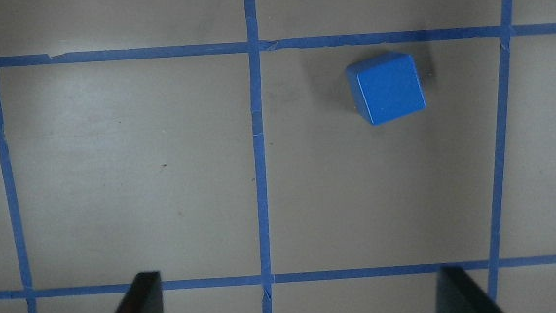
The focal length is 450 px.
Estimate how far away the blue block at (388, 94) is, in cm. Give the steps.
Actual span ≈ 5.5 cm
Edge pixels: (376, 57), (396, 117)
Span in pixels = √((396 - 376)² + (117 - 57)²) = 63 px
Depth = focal length · actual span / span in pixels = 450 · 5.5 / 63 = 39.3 cm
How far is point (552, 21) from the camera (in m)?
0.422
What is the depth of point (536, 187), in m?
0.455
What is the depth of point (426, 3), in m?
0.416
